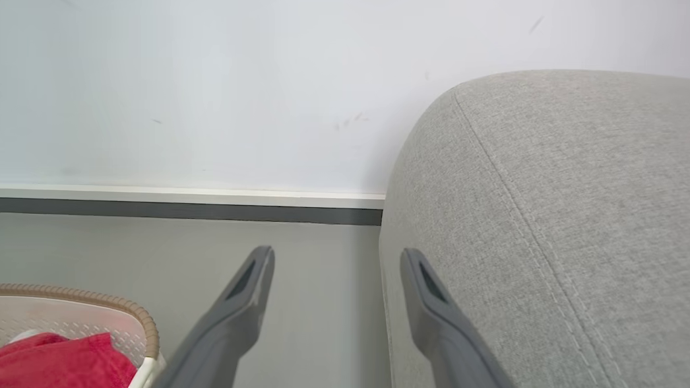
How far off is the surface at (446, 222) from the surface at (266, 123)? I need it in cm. 35.2 centimetres
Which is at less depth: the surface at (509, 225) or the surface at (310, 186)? the surface at (509, 225)
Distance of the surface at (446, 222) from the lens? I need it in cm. 21.7 centimetres
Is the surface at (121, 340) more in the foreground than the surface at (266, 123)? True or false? true
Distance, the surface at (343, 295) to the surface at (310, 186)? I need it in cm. 19.4 centimetres
